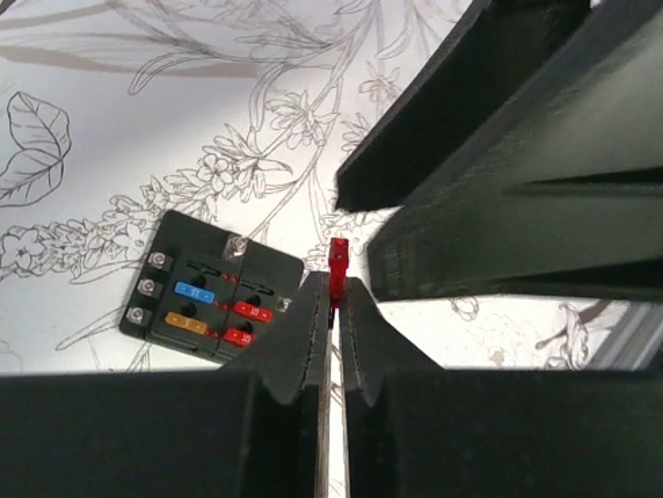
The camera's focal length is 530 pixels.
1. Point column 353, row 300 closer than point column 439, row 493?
nope
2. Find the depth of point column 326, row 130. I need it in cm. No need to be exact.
36 centimetres
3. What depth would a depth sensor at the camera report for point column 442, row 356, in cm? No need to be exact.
35 centimetres
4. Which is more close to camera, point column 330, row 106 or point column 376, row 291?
point column 376, row 291
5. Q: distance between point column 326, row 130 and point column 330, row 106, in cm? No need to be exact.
2 centimetres
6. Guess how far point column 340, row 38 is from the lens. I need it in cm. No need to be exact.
38 centimetres
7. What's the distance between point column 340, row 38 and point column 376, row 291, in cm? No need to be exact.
32 centimetres
